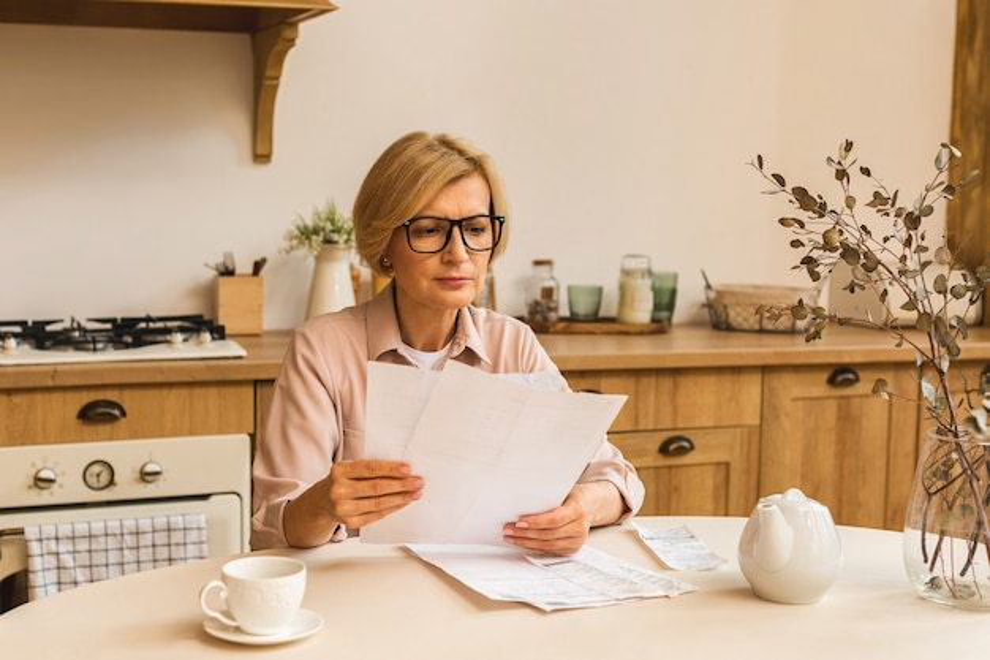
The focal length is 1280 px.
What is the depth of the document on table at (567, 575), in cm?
152.1
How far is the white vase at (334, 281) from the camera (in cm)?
306.4
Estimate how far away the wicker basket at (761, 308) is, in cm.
338.9
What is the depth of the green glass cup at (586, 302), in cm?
334.2
